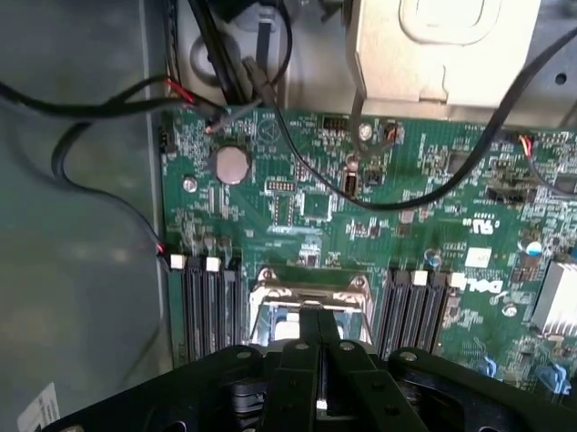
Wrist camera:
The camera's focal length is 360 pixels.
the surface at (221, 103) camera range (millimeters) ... 207
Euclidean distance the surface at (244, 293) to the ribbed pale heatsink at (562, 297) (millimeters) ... 186
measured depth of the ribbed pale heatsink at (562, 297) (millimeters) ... 201
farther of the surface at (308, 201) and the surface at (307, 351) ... surface at (308, 201)
